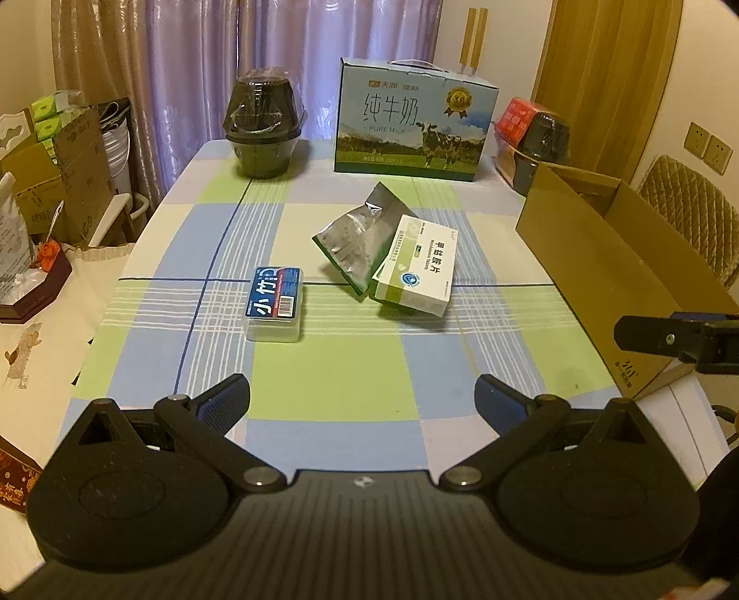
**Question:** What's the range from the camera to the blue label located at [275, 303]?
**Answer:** about 12.9 in

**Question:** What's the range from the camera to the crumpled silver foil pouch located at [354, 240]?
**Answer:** about 15.1 in

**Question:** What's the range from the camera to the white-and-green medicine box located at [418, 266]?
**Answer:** about 13.8 in

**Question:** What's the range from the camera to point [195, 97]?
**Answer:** about 47.0 in

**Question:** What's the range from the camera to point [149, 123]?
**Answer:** about 46.3 in

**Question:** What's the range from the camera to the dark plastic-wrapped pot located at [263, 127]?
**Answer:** about 18.5 in

